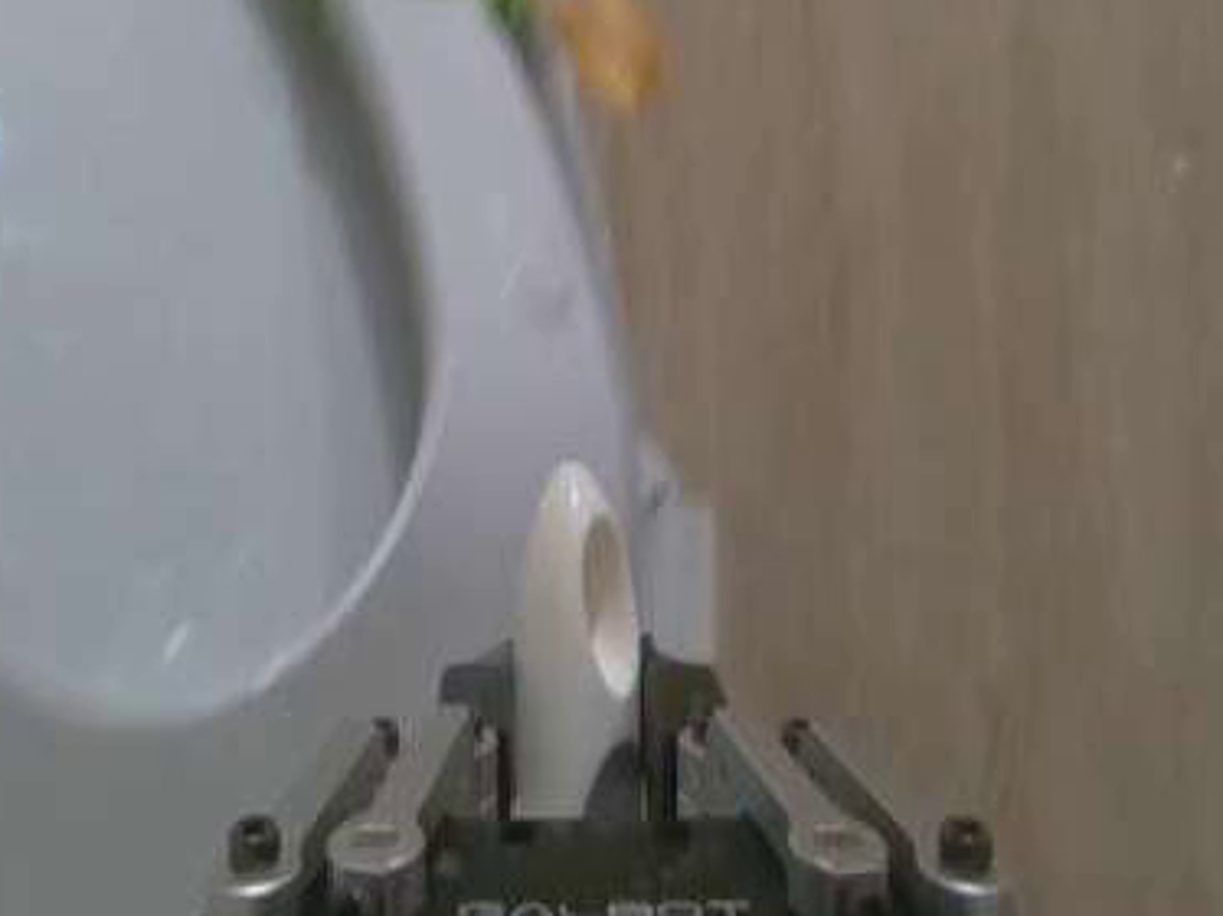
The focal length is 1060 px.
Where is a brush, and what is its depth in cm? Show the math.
Pixel: (570, 669)
Endpoints: (514, 640), (639, 643)
Span in pixels = √((639 − 514)² + (643 − 640)²) = 125 px
Real span ≈ 2.2 cm
Distance from the camera = focal length × real span / span in pixels = 1060 × 2.2 / 125 = 18.7 cm
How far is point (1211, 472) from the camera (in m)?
0.531
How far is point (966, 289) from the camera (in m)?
0.649
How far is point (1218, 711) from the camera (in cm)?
51.9
